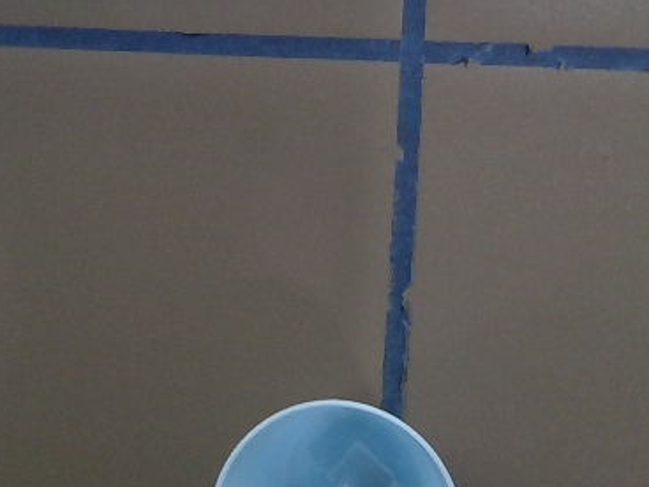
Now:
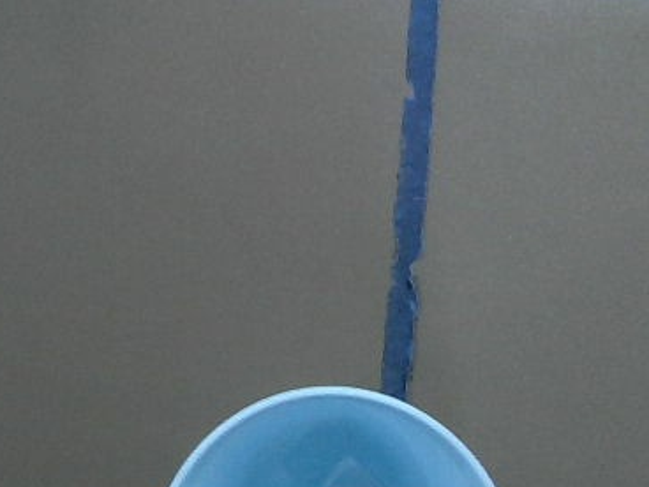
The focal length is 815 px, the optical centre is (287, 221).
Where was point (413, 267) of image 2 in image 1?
[405, 294]
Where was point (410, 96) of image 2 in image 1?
[400, 157]
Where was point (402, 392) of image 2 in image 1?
[398, 391]
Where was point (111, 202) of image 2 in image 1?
[171, 249]
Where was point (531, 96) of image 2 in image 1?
[497, 154]
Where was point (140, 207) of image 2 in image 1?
[192, 252]
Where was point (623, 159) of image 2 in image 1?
[571, 203]
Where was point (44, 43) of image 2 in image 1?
[115, 126]
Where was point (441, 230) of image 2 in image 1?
[427, 264]
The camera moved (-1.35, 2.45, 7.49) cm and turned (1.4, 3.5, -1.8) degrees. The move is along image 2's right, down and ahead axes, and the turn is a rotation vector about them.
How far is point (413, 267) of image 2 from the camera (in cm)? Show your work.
Same point in image 1: (405, 294)
Lens distortion: small
With the camera's turn undone = (405, 294) rotated by (-1.4, -3.5, 1.8) degrees = (352, 316)
Shift in x = 352 - 413 = -61 px
Pixels from centre = 352 - 287 = 65 px
Depth = (focal length * move right - pixels from centre * move ahead) / shift = (815 * (-1.35) - 65 * 7.49) / (-61) = (-1100.25 - 486.85) / (-61) = -1587.1 / (-61) = 26.0 cm
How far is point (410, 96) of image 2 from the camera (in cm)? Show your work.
Same point in image 1: (400, 157)
Lens distortion: small
With the camera's turn undone = (400, 157) rotated by (-1.4, -3.5, 1.8) degrees = (351, 180)
Shift in y = 180 - 96 = 84 px
Pixels from centre = 180 - 221 = -41 px
Depth = (focal length * move down - pixels from centre * move ahead) / shift = (815 * 2.45 - (-41) * 7.49) / 84 = (1996.75 - (-307.09)) / 84 = 2303.84 / 84 = 27.4 cm
